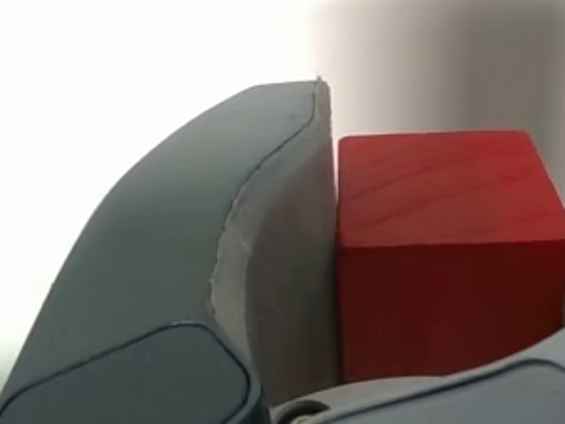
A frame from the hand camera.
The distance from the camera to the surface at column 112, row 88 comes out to 25 centimetres.
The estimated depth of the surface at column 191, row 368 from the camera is 7 centimetres.
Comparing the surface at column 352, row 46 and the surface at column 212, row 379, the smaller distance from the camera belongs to the surface at column 212, row 379.
